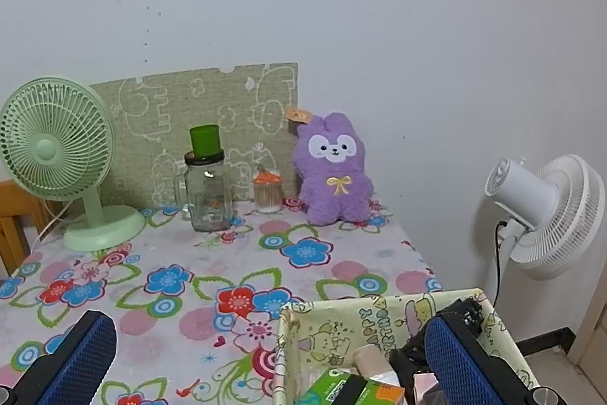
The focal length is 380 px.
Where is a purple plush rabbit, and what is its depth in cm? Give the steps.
Pixel: (329, 155)
Endpoints: (302, 176), (364, 164)
Apparent size = sqrt((364 - 302)**2 + (176 - 164)**2) = 63 px
Actual size ~ 12.0 cm
Distance = focal length * actual size / apparent size = 380 * 12.0 / 63 = 72.4 cm
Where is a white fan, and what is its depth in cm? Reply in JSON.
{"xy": [556, 206], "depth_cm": 63.8}
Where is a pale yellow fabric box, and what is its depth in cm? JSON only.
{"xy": [322, 335], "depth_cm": 34.1}
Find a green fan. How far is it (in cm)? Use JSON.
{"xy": [54, 124], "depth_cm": 52.4}
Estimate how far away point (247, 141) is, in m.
0.787
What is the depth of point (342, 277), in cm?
54.1
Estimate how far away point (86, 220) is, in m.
0.728
